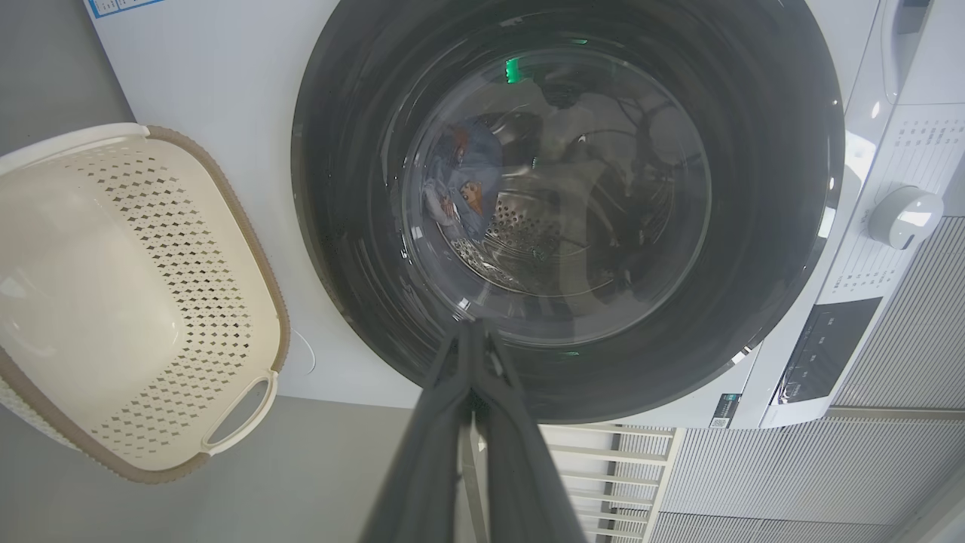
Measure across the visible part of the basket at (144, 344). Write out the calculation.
True size ≈ 28.5 cm
Edges: (144, 127), (144, 482)
Apparent size = 482 − 127 = 355 px
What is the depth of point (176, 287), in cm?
41.4
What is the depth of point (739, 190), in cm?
28.4
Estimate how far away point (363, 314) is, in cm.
37.6
